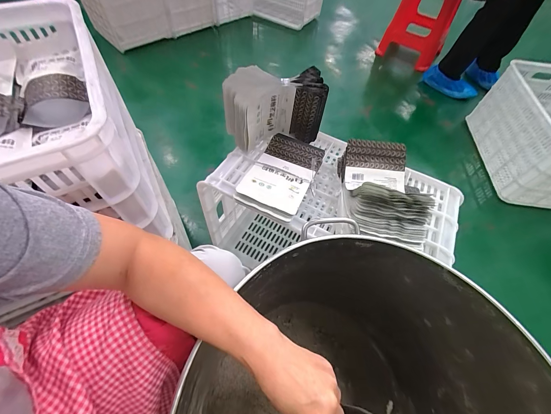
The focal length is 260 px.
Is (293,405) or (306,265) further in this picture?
(306,265)

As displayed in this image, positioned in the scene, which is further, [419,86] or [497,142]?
[419,86]

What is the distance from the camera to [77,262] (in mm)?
245

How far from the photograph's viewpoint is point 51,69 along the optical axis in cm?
46.7

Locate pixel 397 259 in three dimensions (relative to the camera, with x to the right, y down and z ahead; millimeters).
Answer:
(208, 89, 437)

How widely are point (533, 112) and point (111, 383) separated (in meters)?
1.79

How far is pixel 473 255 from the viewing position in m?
1.12

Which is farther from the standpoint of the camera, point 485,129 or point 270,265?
point 485,129

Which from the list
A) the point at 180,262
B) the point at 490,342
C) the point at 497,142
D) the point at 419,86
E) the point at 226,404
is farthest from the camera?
the point at 419,86

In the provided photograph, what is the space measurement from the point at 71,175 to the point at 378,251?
469mm

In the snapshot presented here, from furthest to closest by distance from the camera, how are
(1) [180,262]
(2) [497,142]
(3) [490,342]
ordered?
(2) [497,142] > (3) [490,342] > (1) [180,262]

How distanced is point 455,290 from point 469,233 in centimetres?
91.9

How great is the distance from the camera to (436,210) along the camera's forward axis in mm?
618

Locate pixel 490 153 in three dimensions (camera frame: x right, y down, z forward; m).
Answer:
(1.135, -0.284, 1.363)

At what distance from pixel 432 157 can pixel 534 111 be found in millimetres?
439

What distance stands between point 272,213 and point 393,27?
221.0 centimetres

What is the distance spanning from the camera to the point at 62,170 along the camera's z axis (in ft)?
1.08

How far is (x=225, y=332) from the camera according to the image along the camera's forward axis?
0.935 ft

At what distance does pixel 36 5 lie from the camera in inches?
20.17

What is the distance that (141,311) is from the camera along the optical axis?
0.33 metres

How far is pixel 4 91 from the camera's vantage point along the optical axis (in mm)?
454

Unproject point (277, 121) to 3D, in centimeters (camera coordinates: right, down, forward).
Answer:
(0.5, -22.4, 67.3)

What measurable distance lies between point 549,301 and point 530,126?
0.78 meters
